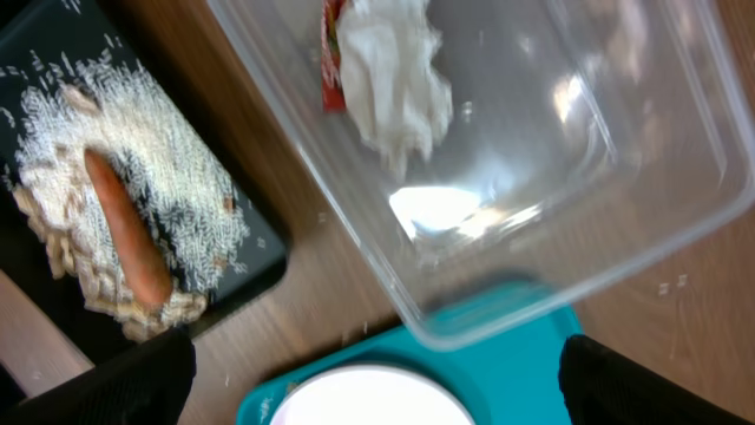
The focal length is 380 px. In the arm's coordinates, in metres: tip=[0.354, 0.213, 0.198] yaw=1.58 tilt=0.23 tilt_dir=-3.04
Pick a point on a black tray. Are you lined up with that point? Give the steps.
Black tray: at (56, 25)
Where the gripper would land: (383, 199)
Offset right in the image: about -0.234 m
Offset up in the image: about 0.122 m
Image right, in the arm's axes = (cos(yaw), sin(yaw)) = (cos(1.58), sin(1.58)) = (-0.009, 1.000)
Image up, in the arm's axes = (-sin(yaw), cos(yaw)) = (-1.000, -0.009)
Move = offset right * image right + offset up * image up = -0.234 * (-0.009, 1.000) + 0.122 * (-1.000, -0.009) = (-0.120, -0.235) m
Goal = tip + move = (0.354, 0.213) + (-0.120, -0.235) = (0.234, -0.022) m
Distance to move = sqrt((-0.120)^2 + (-0.235)^2) = 0.264 m
Lined up (within 0.02 m)? 0.264 >= 0.02, so no
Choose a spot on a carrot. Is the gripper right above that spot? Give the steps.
Carrot: at (143, 265)
Where the gripper would land: (383, 199)
Offset right in the image: about -0.180 m
Offset up in the image: about -0.048 m
Image right, in the arm's axes = (cos(yaw), sin(yaw)) = (cos(1.58), sin(1.58)) = (-0.009, 1.000)
Image up, in the arm's axes = (-sin(yaw), cos(yaw)) = (-1.000, -0.009)
Move = offset right * image right + offset up * image up = -0.180 * (-0.009, 1.000) + (-0.048) * (-1.000, -0.009) = (0.050, -0.180) m
Goal = tip + move = (0.354, 0.213) + (0.050, -0.180) = (0.404, 0.033) m
Distance to move = sqrt(0.050^2 + (-0.180)^2) = 0.187 m
Lined up (within 0.02 m)? 0.187 >= 0.02, so no
